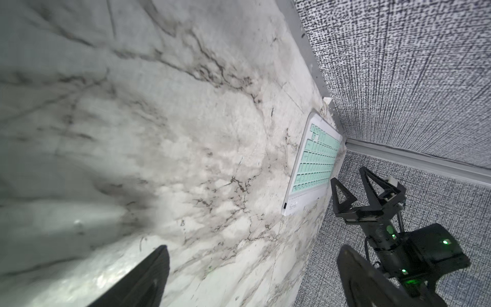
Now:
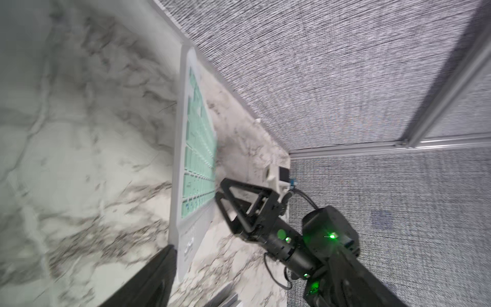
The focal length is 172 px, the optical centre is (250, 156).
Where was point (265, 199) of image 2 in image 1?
moved
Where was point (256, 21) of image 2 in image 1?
out of view
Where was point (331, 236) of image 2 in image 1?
moved
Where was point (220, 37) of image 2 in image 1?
out of view
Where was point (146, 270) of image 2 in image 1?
on the gripper
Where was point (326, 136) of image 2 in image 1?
[420, 144]
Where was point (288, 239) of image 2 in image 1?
moved
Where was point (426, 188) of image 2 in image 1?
out of view
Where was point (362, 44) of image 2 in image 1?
out of view
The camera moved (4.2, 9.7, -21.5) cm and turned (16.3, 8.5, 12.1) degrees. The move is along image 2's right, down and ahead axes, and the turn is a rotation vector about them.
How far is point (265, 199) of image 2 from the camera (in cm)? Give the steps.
Match in image 1: it moved, so can't triangulate
Estimated depth: about 25.6 cm
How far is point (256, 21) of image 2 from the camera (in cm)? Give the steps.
Match in image 1: out of view, so can't triangulate
Estimated depth: about 30.0 cm
